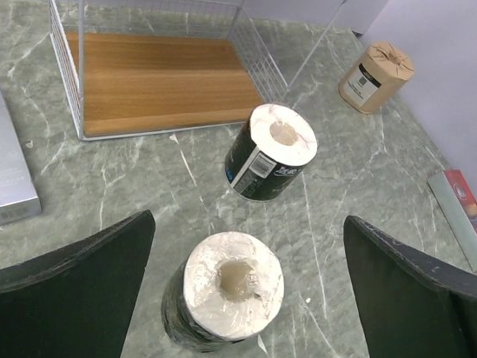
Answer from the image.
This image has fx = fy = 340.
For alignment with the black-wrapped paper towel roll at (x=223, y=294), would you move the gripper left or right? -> Left.
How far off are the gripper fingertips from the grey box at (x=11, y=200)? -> roughly 11.7 inches
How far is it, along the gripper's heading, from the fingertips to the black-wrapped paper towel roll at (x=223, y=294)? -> 1.3 inches from the fingertips.
